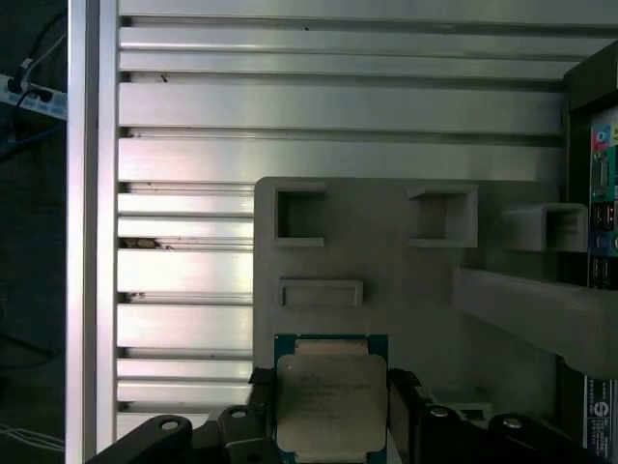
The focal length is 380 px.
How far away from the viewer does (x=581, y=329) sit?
13.7 centimetres

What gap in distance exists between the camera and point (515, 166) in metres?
0.28

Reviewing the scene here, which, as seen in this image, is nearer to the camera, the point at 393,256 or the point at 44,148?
the point at 393,256

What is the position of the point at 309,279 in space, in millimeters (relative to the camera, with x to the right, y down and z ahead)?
(0, 30, 267)

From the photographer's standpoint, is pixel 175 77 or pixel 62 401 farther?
pixel 62 401

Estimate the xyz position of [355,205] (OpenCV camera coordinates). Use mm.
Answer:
(33, -22, 269)

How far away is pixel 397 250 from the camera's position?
26.9cm

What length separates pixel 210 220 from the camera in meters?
0.28

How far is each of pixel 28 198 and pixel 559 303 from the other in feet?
4.29

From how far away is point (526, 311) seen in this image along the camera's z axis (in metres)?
0.18

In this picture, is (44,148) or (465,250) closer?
(465,250)

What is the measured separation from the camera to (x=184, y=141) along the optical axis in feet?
0.90

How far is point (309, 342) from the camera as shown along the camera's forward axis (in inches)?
5.89

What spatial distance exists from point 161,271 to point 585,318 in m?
0.25

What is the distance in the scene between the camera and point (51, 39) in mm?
1088

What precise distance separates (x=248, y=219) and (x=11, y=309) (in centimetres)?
118.2

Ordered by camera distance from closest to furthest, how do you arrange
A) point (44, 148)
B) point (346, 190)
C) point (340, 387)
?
point (340, 387) → point (346, 190) → point (44, 148)

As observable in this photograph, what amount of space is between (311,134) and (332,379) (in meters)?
0.18

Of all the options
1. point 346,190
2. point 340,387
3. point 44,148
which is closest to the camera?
point 340,387

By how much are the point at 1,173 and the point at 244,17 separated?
116.0 cm

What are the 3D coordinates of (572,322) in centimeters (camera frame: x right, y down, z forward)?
(9.9, 3.2, 14.2)

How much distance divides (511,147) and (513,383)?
0.17 metres

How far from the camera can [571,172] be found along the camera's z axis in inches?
10.18
